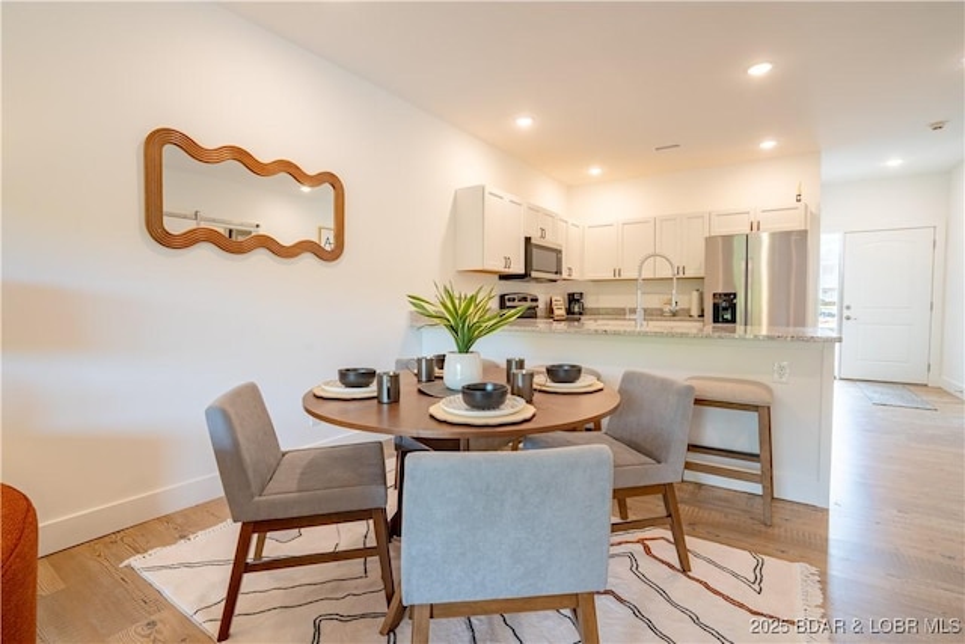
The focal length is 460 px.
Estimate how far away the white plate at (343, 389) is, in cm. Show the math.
Edge pixels: (317, 387), (376, 389)
True size ≈ 22.1 cm
Apparent size = sqrt((376 - 317)^2 + (389 - 387)^2) = 59 px
Depth = focal length * true size / apparent size = 460 * 22.1 / 59 = 172.3 cm
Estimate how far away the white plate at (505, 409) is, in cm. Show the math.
Edge pixels: (438, 403), (527, 404)
True size ≈ 26.5 cm
Apparent size = sqrt((527 - 438)^2 + (404 - 403)^2) = 89 px
Depth = focal length * true size / apparent size = 460 * 26.5 / 89 = 137.0 cm
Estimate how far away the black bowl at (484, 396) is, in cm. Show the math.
Edge pixels: (460, 393), (508, 393)
True size ≈ 13.9 cm
Apparent size = 508 - 460 = 48 px
Depth = focal length * true size / apparent size = 460 * 13.9 / 48 = 133.2 cm
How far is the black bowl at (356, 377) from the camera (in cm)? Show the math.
Edge pixels: (337, 377), (375, 377)
True size ≈ 14.2 cm
Apparent size = 375 - 337 = 38 px
Depth = focal length * true size / apparent size = 460 * 14.2 / 38 = 171.9 cm
